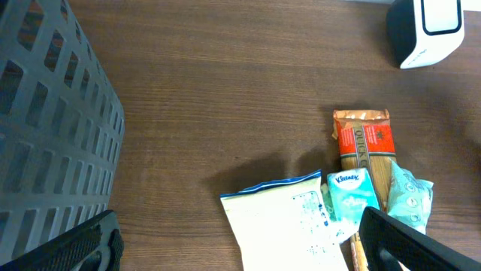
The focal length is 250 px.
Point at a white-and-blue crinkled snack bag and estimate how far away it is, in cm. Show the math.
Pixel: (409, 199)
Endpoints: (389, 195), (431, 200)
Span in pixels = √((431 − 389)² + (200 − 195)²) = 42 px
Physical span ≈ 5.2 cm
Depth = focal length × physical span ÷ span in pixels = 250 × 5.2 ÷ 42 = 31.0 cm
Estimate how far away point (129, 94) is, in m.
0.376
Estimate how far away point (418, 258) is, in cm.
6.5
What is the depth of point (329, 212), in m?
0.326
